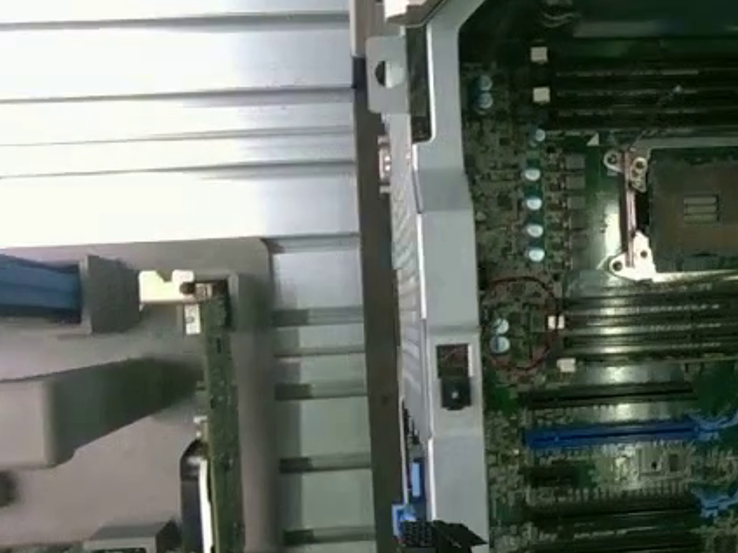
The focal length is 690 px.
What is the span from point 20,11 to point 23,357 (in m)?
0.182

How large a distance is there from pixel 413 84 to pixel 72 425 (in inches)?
6.45

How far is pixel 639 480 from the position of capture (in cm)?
34.8

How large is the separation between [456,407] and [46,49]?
1.014 ft

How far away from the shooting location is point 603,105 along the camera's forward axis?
0.357m

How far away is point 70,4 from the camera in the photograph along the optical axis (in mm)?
380

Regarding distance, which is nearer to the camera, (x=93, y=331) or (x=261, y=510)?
(x=93, y=331)

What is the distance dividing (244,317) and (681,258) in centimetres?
23.3

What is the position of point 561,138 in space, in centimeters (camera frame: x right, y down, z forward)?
(10.0, -7.1, 35.7)

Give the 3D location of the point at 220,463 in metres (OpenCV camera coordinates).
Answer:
(-0.064, 0.081, 0.295)

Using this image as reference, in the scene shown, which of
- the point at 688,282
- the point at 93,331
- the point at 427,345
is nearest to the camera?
the point at 427,345

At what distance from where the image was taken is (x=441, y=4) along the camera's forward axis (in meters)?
0.224

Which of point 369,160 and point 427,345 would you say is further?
point 369,160

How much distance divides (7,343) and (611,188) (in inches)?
12.83

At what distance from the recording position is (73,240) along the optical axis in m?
0.374

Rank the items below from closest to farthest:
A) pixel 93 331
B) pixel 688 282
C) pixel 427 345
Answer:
pixel 427 345
pixel 93 331
pixel 688 282

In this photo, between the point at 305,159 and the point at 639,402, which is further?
the point at 305,159

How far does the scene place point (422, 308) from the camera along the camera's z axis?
20.4cm

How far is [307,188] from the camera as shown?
14.83 inches

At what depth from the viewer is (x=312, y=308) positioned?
374 millimetres

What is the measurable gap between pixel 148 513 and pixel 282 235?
0.544 ft

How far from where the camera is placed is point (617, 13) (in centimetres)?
33.7

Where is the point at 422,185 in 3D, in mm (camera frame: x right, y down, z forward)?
(17, -28, 214)
